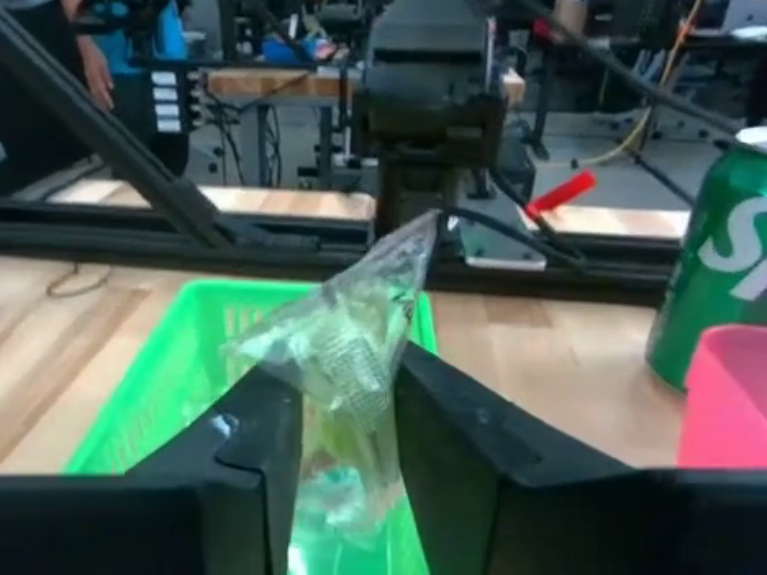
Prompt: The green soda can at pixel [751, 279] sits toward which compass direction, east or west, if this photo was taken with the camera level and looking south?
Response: west

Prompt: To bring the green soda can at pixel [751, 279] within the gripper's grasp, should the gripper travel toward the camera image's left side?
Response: no

